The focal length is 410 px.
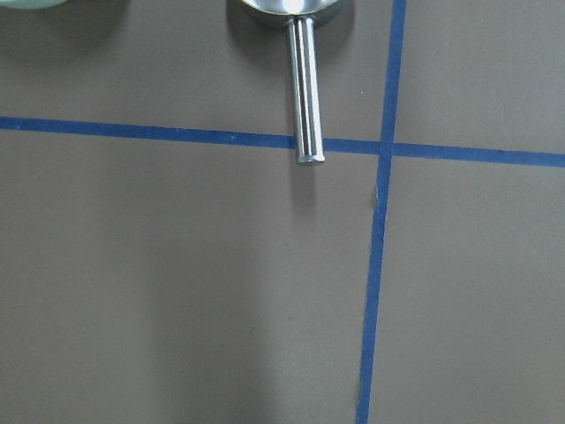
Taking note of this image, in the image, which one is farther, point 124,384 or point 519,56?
point 124,384

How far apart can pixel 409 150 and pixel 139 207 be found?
21.4cm

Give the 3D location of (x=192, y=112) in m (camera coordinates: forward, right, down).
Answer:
(0.315, -0.071, -0.076)

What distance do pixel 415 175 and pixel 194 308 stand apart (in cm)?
20.2

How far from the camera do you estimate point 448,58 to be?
0.307 metres

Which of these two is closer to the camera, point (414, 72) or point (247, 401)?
point (414, 72)

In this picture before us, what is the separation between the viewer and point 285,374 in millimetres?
327

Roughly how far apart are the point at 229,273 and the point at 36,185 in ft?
0.551

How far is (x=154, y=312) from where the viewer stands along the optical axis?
0.327m

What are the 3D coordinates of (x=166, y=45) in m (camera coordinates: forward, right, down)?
(0.313, -0.090, -0.126)

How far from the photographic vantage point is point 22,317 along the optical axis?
0.330m

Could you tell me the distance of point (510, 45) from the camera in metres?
0.306

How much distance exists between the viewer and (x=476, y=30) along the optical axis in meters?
0.306

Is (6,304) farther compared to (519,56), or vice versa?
(6,304)

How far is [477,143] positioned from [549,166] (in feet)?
0.191

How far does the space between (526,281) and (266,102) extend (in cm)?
24.5

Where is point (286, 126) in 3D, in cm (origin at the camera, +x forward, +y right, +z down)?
(31.4, 0.2, -6.5)

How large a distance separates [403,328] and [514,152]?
16.0 cm

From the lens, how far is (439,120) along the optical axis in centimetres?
31.1

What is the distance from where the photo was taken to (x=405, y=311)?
32.1 cm

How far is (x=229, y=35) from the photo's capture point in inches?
12.23
